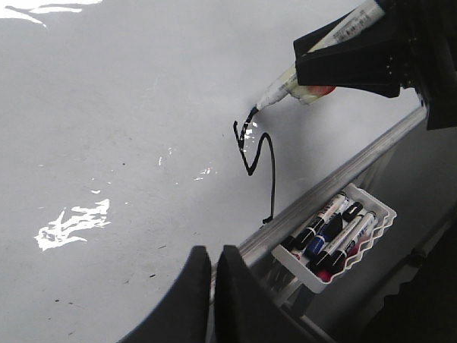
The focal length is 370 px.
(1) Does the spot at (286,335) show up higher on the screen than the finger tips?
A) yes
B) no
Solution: B
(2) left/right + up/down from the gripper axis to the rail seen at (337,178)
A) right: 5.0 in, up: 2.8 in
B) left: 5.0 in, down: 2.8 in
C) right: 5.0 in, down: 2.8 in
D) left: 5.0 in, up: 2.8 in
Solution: C
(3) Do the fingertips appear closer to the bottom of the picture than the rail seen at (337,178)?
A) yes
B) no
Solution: A
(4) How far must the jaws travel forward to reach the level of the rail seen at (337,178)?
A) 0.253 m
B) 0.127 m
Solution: A
